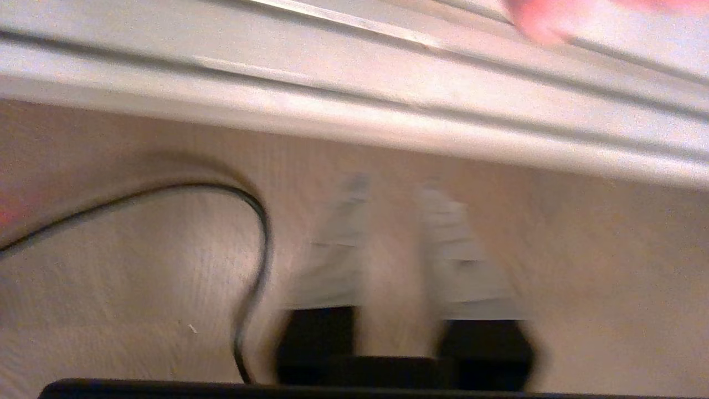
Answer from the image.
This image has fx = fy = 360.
Please tell me the depth of pixel (90,213) as seen from the camera. Roughly 291 millimetres from the viewpoint.
What's the depth of pixel (122,246) in this frame? 311 millimetres from the camera.
How far off is pixel (644,30) from whoever took this picture? Depth: 294 millimetres.
Compare the depth of pixel (39,131) and pixel (166,98); which is closer to the camera? The nearer one is pixel (166,98).
So how far away from us is pixel (563,140) in this picture? Approximately 332 millimetres.
What's the depth to pixel (617,65)? Roughly 305 millimetres from the viewpoint.
What's the spatial distance between pixel (617,65) and pixel (39,131)? Looks like 458 millimetres.
